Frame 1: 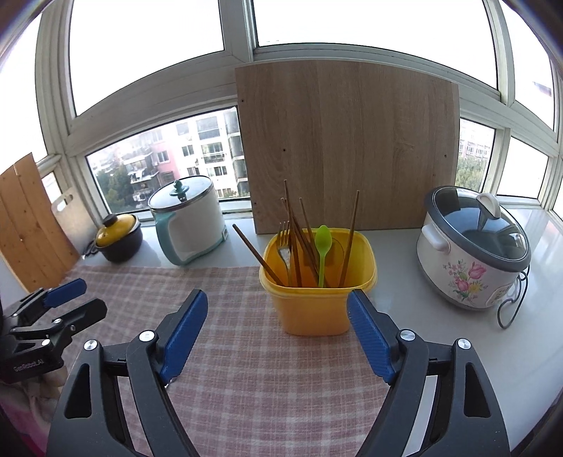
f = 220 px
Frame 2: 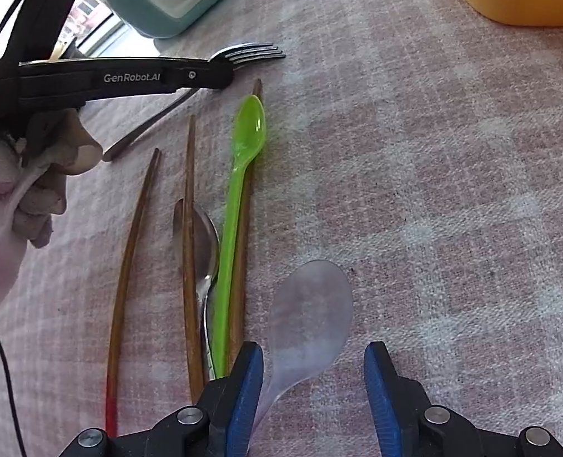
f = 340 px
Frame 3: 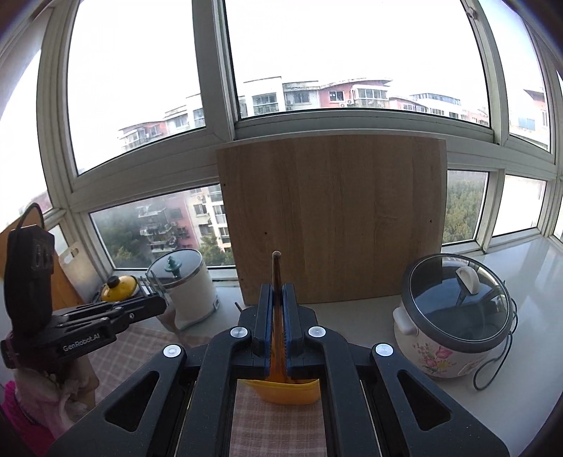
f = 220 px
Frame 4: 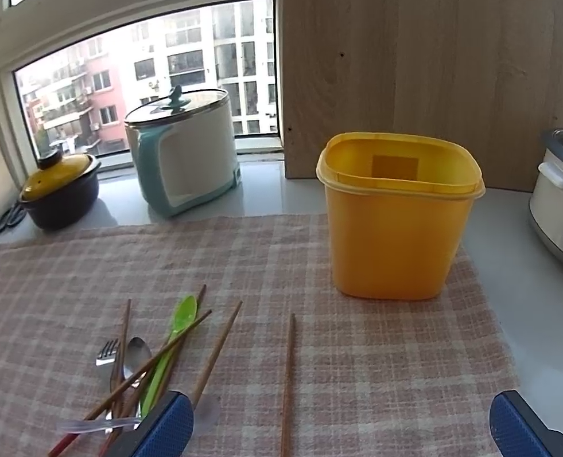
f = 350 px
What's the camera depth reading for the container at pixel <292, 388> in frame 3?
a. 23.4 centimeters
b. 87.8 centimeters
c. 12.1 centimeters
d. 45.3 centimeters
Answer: a.
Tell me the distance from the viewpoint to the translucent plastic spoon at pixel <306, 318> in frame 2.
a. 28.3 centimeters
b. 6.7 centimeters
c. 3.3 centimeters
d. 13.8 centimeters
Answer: d.
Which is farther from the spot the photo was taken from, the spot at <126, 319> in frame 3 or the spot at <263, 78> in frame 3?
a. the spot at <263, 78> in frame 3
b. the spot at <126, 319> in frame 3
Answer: a.
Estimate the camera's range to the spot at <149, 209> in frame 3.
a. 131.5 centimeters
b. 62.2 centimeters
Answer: b.
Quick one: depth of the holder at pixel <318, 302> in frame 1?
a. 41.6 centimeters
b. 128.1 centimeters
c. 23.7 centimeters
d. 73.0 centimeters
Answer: c.
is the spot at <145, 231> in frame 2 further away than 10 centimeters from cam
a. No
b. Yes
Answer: b.
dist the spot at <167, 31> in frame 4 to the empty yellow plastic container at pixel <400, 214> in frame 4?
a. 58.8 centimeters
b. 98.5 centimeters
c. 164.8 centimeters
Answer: a.
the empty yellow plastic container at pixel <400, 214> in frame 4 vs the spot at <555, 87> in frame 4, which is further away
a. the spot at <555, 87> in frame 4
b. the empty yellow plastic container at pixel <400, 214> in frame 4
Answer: a.
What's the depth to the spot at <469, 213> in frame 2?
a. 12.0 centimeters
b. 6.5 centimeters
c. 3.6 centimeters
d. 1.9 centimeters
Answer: a.
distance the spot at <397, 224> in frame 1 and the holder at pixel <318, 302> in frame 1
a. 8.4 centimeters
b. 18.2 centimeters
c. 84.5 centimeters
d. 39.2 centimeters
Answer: d.
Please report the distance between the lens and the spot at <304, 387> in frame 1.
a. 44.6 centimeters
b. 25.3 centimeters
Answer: b.
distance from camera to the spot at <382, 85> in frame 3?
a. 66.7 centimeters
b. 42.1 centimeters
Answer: b.
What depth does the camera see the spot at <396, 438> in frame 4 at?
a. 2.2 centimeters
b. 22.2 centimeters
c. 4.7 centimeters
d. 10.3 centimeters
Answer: b.
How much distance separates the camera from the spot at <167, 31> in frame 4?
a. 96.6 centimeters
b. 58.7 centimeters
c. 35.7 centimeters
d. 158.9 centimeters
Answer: b.
